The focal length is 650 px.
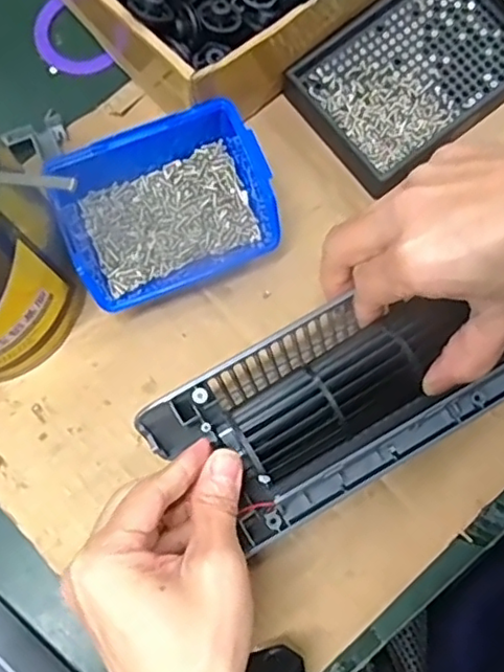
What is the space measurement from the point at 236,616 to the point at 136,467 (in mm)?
124

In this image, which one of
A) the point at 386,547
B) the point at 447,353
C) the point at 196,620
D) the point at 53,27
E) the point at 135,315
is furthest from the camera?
the point at 53,27

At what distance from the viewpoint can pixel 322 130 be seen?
39.7cm

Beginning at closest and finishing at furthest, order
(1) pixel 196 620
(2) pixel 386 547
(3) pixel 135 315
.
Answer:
1. (1) pixel 196 620
2. (2) pixel 386 547
3. (3) pixel 135 315

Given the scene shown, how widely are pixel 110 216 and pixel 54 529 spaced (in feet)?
0.580

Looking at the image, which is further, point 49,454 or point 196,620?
point 49,454

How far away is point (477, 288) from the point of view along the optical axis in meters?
0.252

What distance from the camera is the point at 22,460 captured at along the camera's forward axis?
0.362 m

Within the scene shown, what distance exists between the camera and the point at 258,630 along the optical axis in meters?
0.337

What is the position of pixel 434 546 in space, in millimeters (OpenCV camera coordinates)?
(99, 114, 345)

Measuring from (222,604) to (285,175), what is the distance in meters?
0.248

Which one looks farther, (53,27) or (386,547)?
(53,27)

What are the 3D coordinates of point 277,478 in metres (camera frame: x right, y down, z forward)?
(0.012, 0.069, 0.309)

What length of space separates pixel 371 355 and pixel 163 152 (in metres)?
0.173

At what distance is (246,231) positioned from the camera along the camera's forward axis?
1.228 ft

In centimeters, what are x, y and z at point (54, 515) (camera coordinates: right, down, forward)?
(-10.8, 9.9, 35.5)

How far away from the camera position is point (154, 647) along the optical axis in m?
0.248

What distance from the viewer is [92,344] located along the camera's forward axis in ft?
1.235

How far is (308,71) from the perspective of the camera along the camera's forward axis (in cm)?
39.2

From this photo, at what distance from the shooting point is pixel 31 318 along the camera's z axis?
329mm

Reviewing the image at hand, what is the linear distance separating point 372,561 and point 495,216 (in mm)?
197

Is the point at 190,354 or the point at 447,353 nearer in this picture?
the point at 447,353

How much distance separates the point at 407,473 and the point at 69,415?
0.190m
